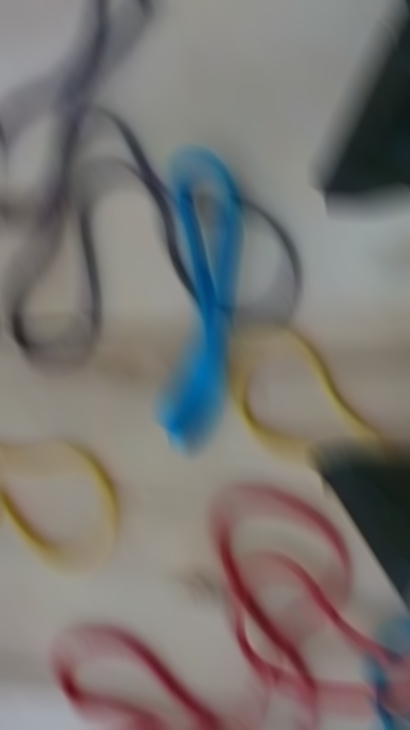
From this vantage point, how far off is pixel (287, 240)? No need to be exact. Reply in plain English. Seen from the camera, pixel (287, 240) lies at a depth of 16 cm.
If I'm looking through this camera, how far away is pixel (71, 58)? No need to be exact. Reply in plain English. The distance between the lens and pixel (71, 58) is 18 cm.
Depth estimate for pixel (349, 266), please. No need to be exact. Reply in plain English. From the viewpoint of this photo, pixel (349, 266) is 15 cm away.
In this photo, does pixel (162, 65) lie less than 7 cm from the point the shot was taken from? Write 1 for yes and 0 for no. 0
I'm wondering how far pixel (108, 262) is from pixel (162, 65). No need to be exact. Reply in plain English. Pixel (108, 262) lies at a distance from pixel (162, 65) of about 6 cm.
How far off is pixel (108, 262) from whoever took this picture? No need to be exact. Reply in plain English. Pixel (108, 262) lies at roughly 18 cm from the camera.
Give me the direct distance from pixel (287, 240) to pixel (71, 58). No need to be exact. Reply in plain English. Measured point to point, pixel (287, 240) and pixel (71, 58) are 9 cm apart.
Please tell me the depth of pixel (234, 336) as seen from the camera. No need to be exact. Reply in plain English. Pixel (234, 336) is at a depth of 17 cm.
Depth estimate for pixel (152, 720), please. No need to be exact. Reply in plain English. Along the camera's viewing axis, pixel (152, 720) is 19 cm out.
